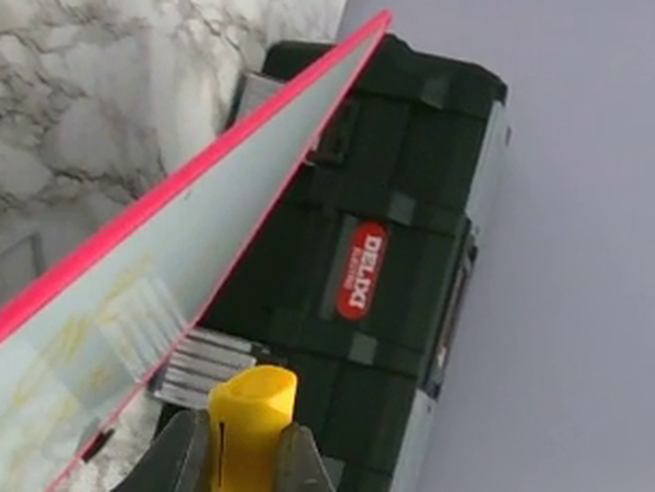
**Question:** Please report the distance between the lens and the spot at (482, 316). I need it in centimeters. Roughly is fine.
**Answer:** 87 centimeters

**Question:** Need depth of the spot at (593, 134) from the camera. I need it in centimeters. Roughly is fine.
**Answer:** 90 centimeters

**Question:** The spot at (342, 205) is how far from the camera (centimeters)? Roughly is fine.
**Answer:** 70 centimeters

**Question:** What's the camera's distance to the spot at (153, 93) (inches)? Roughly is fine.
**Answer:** 23 inches

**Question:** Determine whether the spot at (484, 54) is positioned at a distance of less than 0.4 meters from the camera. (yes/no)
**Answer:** no

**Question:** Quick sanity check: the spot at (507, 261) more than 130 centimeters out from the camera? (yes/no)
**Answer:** no

